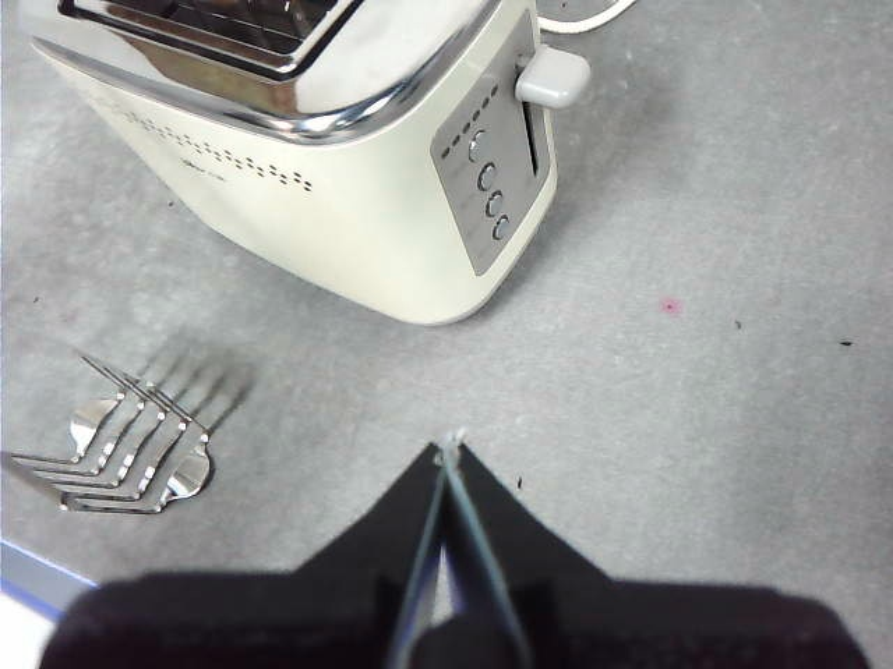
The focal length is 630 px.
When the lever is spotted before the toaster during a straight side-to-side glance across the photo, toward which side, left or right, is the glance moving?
left

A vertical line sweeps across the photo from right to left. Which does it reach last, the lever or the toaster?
the toaster

